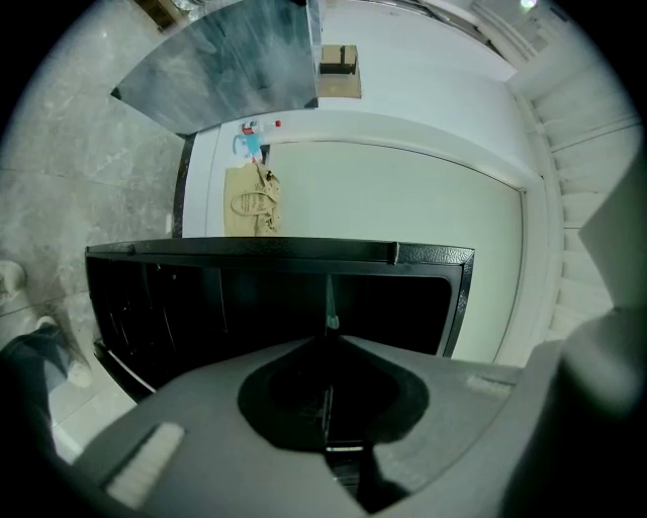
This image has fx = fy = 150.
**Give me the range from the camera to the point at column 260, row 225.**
about 642 mm

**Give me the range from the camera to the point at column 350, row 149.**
about 724 mm

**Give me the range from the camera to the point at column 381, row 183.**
about 732 mm

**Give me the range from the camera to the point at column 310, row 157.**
about 742 mm

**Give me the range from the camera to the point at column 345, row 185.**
about 743 mm

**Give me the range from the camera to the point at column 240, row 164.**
about 637 mm

